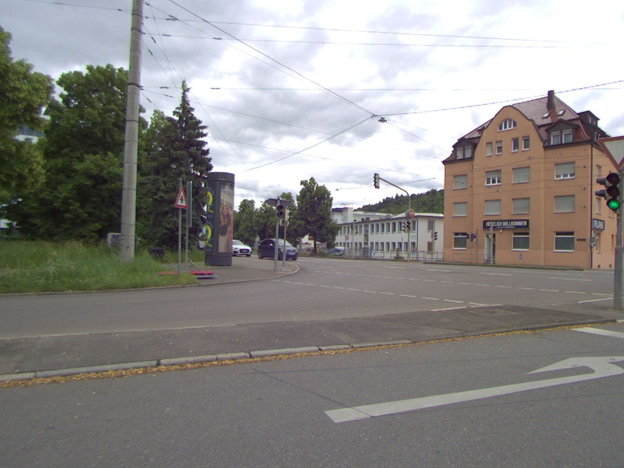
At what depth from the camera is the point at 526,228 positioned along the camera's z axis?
143 feet

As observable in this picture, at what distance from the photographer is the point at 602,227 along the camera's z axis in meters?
45.0

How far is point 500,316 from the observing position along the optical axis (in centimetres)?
753

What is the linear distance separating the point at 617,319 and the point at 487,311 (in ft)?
7.85

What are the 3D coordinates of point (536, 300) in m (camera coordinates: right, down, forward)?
(5.43, 1.54, 10.03)

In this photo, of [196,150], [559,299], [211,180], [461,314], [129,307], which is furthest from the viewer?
[196,150]

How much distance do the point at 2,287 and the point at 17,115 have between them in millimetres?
6497

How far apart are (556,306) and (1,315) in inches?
450

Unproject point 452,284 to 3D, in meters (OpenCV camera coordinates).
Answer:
(4.60, 1.57, 13.61)

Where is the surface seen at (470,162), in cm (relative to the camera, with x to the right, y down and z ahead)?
(1846, -806, 4842)

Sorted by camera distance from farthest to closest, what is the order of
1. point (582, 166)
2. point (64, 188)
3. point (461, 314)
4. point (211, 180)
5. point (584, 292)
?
point (582, 166) → point (64, 188) → point (211, 180) → point (584, 292) → point (461, 314)

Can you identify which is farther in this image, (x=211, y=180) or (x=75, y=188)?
(x=75, y=188)

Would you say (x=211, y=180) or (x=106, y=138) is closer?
(x=211, y=180)

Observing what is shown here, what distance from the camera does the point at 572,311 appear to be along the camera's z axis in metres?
8.23

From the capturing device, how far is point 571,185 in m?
40.6

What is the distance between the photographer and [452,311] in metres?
8.12

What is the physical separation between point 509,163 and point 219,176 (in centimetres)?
3501

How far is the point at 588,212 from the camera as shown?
133 feet

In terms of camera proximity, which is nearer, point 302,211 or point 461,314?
point 461,314

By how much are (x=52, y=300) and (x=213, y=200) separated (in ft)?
41.4

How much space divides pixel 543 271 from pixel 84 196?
3255 centimetres

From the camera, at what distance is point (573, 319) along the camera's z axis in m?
7.50

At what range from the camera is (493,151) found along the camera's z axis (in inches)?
1819
